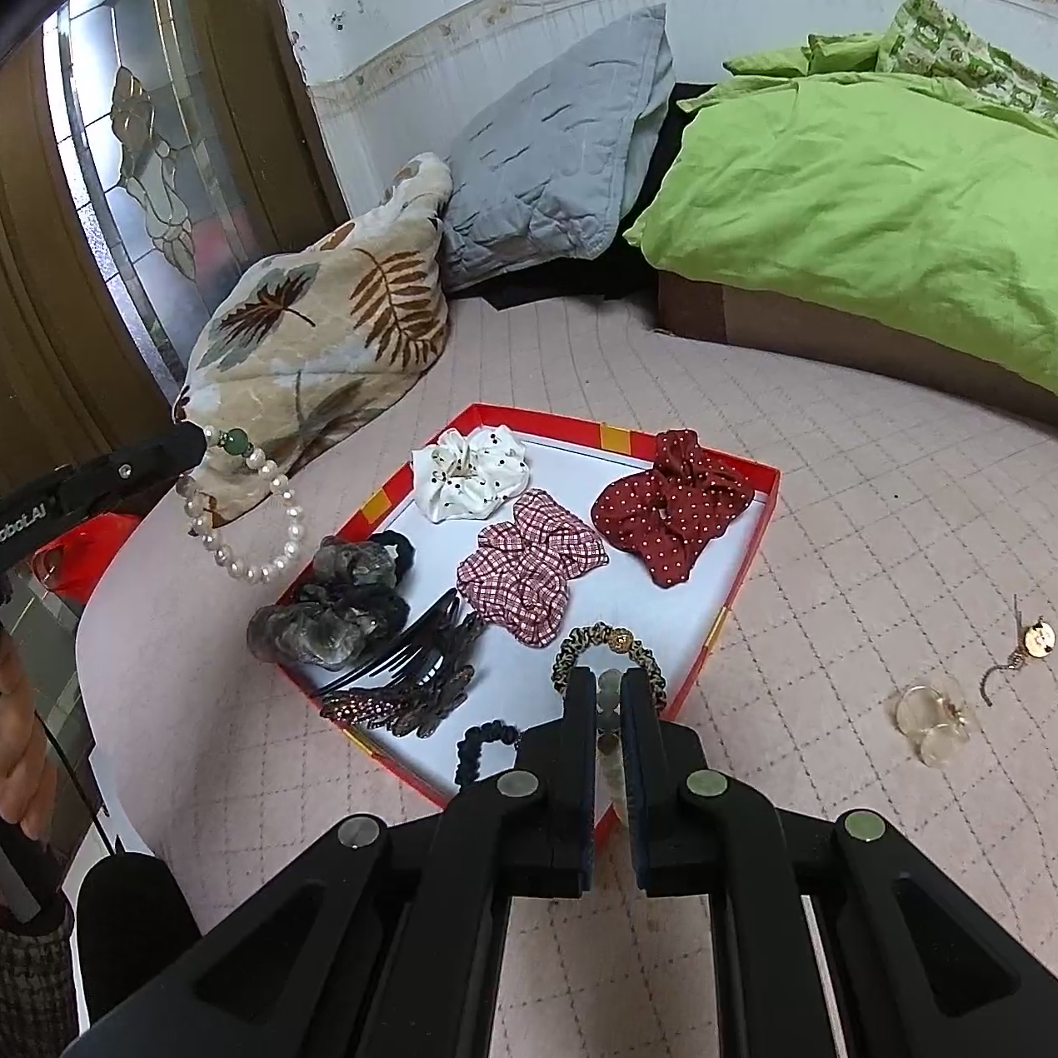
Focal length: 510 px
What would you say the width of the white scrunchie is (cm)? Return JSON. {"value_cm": 8.3}
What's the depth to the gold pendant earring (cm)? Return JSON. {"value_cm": 22.0}
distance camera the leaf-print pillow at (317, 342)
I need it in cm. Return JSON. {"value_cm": 43.5}
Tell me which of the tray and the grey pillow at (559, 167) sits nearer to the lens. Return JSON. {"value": "tray"}
